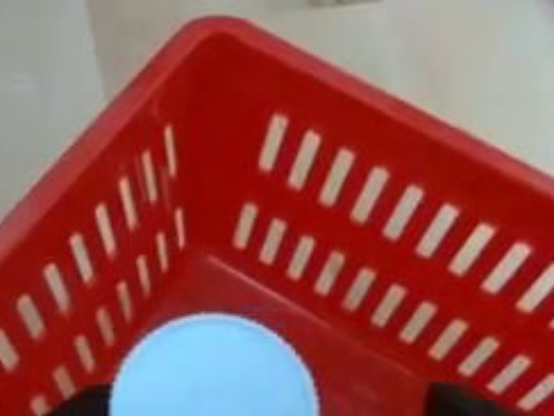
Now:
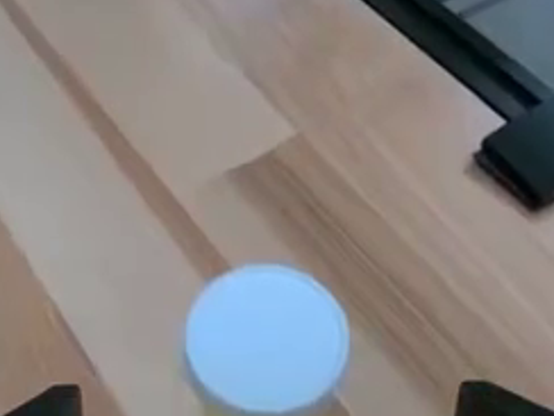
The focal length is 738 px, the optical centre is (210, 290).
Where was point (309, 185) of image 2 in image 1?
out of view
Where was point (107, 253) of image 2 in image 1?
out of view
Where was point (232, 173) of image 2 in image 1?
out of view
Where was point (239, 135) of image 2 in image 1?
out of view
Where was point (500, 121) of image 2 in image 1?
out of view
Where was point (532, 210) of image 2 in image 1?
out of view
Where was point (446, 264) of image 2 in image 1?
out of view
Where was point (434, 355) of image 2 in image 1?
out of view
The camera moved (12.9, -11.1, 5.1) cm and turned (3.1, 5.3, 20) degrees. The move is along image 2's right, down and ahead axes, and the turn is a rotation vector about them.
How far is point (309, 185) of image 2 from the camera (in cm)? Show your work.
Match in image 1: out of view, so can't triangulate
Depth by eye ≈ 20.7 cm
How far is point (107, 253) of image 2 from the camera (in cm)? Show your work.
Match in image 1: out of view, so can't triangulate
Depth by eye ≈ 19.6 cm
